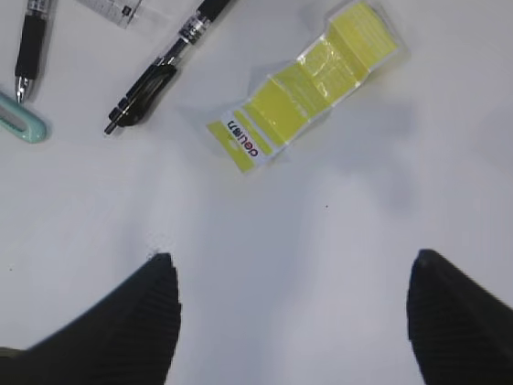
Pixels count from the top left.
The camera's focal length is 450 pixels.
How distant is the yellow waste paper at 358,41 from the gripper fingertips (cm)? 16.6cm
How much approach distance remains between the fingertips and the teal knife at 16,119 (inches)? 6.9in
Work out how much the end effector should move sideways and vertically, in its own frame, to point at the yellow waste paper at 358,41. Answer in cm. Right: 4.1cm / up: 3.5cm
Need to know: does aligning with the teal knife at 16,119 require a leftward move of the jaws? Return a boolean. True
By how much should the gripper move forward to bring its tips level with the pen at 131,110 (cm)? 16.7cm
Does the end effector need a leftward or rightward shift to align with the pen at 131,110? Left
